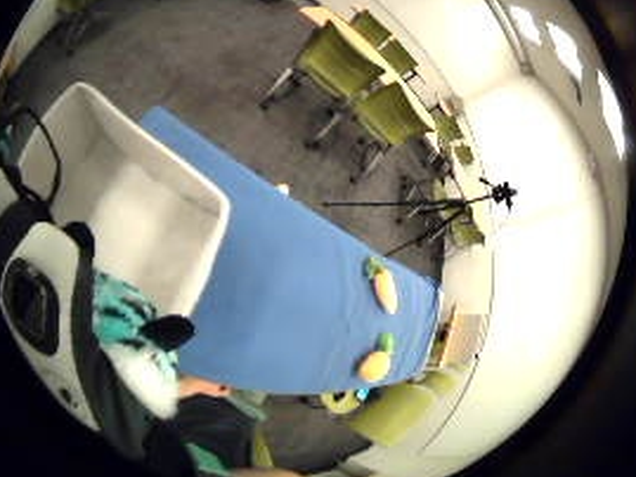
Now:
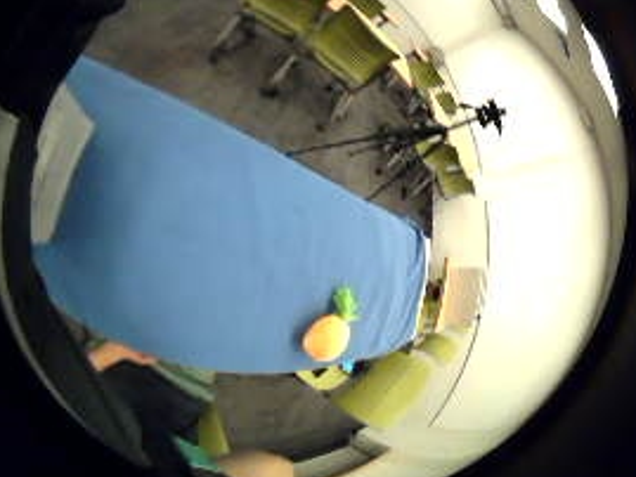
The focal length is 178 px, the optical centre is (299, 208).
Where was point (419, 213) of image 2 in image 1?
[431, 260]
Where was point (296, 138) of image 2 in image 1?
[332, 189]
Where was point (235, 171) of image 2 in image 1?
[334, 261]
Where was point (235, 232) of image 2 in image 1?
[332, 303]
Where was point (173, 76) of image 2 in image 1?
[226, 118]
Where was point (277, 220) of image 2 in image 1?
[354, 292]
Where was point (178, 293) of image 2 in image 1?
[296, 345]
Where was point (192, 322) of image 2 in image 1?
[300, 362]
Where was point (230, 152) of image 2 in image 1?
[332, 247]
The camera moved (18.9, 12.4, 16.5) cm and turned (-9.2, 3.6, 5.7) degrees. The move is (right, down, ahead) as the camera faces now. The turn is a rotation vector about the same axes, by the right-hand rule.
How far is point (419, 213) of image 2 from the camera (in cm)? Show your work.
In image 1: (431, 260)
Lens distortion: too large to triangulate
Depth ≈ 229.7 cm
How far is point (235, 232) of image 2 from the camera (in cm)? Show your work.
In image 1: (332, 303)
Lens distortion: too large to triangulate
Depth ≈ 29.6 cm
